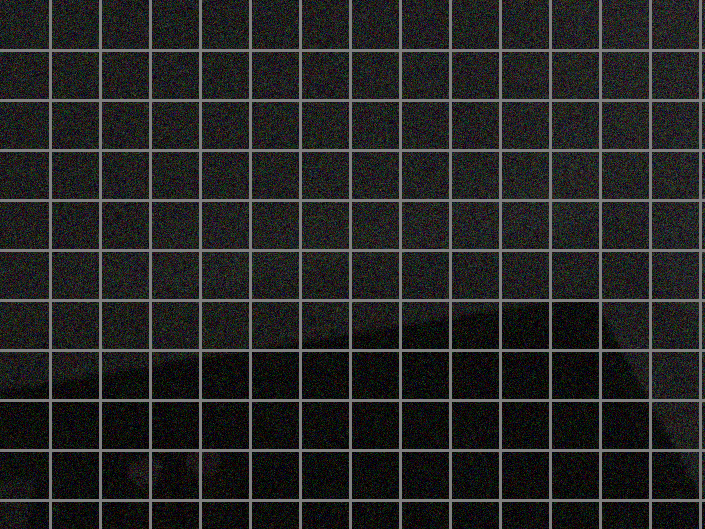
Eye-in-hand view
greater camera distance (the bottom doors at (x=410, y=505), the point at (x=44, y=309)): point at (x=44, y=309)
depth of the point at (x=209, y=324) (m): 0.54
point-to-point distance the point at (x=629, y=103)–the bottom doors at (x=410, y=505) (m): 0.21
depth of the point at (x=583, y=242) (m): 0.58
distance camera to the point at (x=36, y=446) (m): 0.49
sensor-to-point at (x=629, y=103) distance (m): 0.56
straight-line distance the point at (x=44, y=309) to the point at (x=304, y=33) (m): 0.18
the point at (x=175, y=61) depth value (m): 0.49
